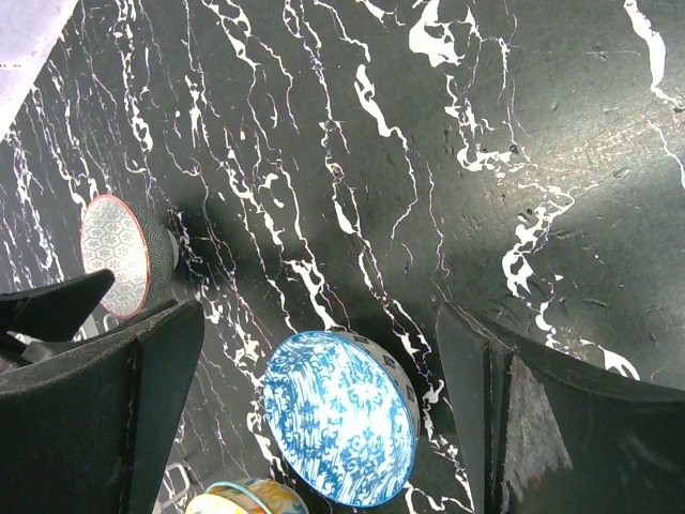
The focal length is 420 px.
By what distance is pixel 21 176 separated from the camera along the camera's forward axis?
2.016 ft

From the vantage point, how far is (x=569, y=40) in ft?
0.70

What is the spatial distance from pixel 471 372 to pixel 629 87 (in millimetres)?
180

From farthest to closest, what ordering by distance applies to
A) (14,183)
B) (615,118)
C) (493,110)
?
(14,183), (493,110), (615,118)

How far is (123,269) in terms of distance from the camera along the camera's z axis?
0.41m

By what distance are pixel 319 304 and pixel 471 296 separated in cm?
12.3

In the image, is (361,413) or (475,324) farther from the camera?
(361,413)

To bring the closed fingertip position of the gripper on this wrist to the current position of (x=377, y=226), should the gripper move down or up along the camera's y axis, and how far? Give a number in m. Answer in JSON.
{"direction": "up", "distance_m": 0.041}

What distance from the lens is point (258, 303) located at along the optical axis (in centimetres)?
37.4

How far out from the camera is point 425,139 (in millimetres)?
266

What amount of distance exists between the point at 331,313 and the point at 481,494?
0.23 metres

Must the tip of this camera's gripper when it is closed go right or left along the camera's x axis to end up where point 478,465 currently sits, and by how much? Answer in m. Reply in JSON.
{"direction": "right", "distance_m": 0.044}

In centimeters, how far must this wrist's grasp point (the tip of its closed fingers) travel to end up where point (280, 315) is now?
21.8

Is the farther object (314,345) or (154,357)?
(314,345)

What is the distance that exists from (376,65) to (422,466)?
28.1cm

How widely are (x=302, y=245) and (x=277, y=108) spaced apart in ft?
0.36

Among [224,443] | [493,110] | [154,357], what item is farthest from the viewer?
[224,443]

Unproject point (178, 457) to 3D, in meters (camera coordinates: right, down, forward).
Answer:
(-0.194, 0.231, 0.491)

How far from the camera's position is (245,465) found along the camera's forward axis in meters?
0.42

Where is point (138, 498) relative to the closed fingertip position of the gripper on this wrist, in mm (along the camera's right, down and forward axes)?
(-40, 39, -51)

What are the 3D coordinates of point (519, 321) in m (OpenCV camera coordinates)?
(0.105, 0.036, 0.251)

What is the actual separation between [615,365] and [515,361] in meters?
0.18

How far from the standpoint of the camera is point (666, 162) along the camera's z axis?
20.1cm

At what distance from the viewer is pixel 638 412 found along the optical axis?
53 millimetres

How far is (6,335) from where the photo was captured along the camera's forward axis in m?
0.30

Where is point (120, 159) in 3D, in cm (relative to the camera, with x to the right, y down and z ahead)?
(-24.7, -11.3, 46.2)

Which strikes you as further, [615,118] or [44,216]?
[44,216]
